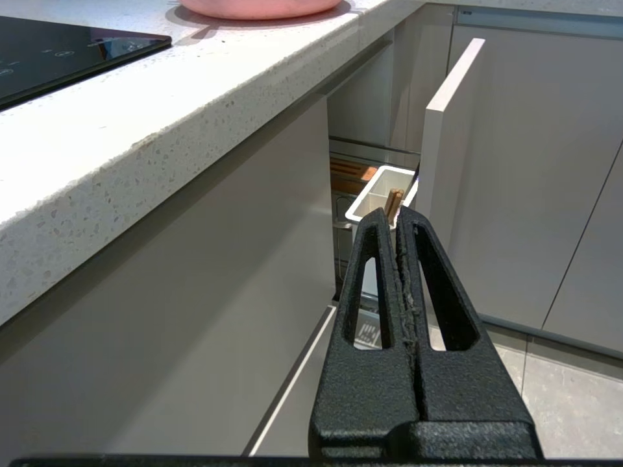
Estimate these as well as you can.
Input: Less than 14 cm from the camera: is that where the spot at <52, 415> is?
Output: Nope.
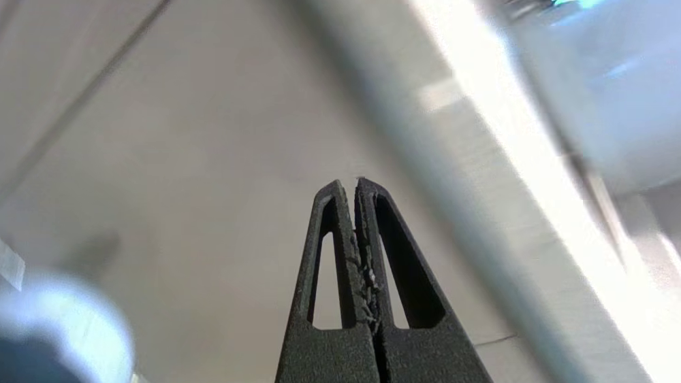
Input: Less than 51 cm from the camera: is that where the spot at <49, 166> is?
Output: Yep.
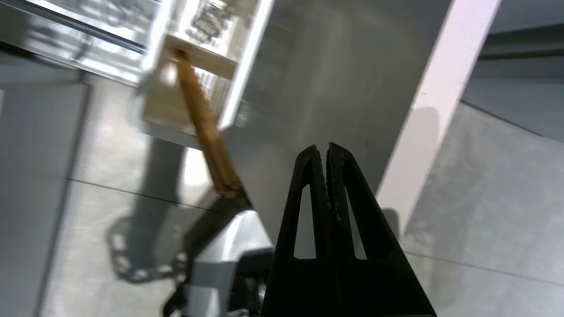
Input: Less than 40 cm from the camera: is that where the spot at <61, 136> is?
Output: Nope.
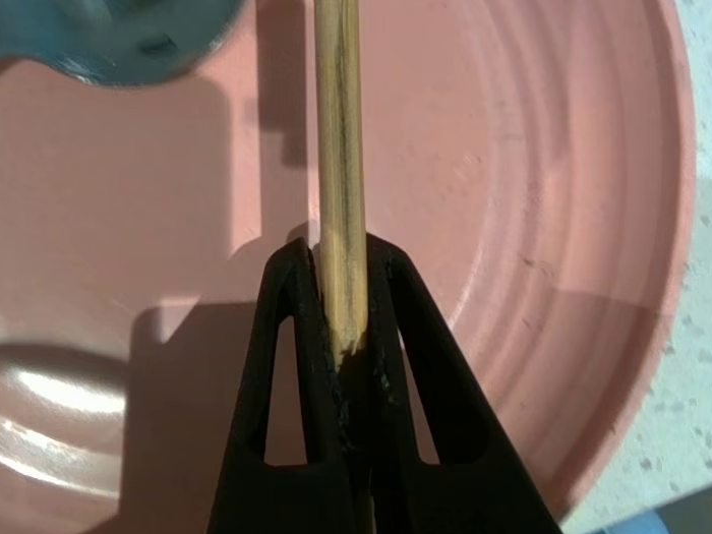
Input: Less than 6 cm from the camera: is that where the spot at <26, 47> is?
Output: Nope.
